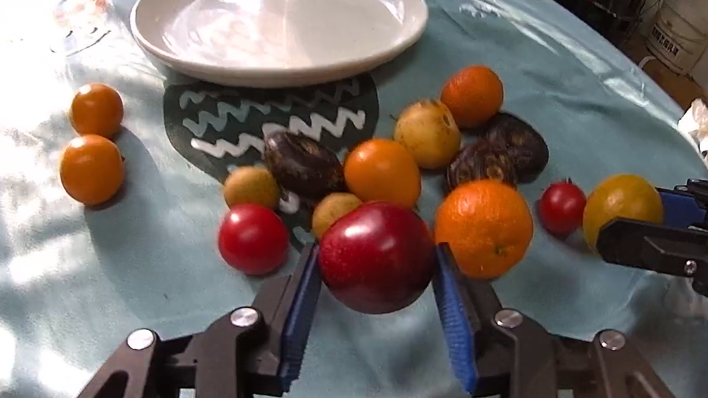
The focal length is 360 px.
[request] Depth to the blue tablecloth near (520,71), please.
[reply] Approximately 11.9 inches.
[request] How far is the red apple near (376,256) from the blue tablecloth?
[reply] Around 10.5 inches, point to point.
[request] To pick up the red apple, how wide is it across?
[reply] It measures about 1.5 inches.
